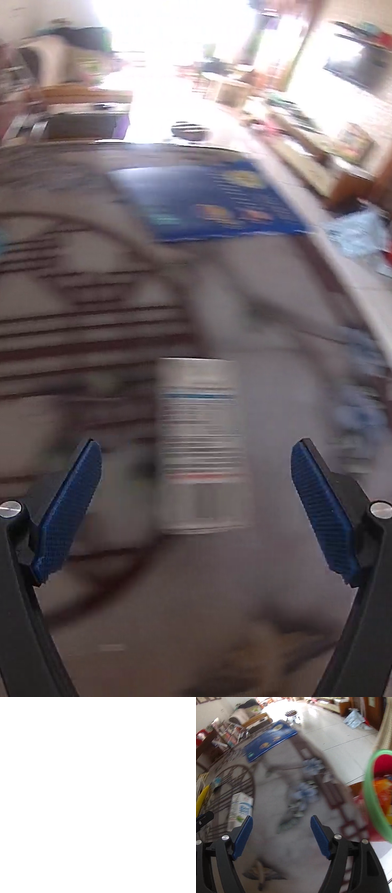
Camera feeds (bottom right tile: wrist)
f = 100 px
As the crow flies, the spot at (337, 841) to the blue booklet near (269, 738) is 0.491 metres.
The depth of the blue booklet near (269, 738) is 0.424 metres.
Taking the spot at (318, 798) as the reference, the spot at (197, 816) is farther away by 0.124 metres.
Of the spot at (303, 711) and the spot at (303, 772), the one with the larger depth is the spot at (303, 711).
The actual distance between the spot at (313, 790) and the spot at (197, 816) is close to 0.611 metres.
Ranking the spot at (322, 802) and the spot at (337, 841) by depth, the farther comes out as the spot at (322, 802).
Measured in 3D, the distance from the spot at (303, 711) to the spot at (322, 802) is 3.057 metres.
